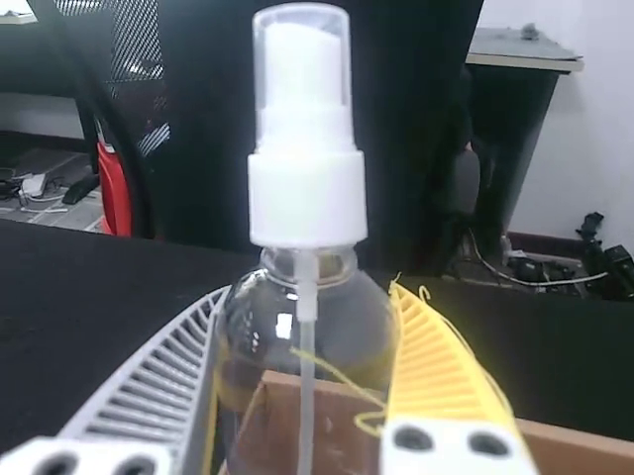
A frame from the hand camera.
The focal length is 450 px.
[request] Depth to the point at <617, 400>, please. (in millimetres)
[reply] Approximately 230 millimetres.
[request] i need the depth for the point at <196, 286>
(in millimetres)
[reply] It's about 304 millimetres away.
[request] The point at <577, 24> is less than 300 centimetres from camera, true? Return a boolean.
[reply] true
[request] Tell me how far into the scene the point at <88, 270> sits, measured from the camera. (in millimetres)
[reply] 314 millimetres or so.
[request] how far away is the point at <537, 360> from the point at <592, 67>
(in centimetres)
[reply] Approximately 137.0 centimetres.
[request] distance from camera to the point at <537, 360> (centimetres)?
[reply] About 25.3 centimetres.
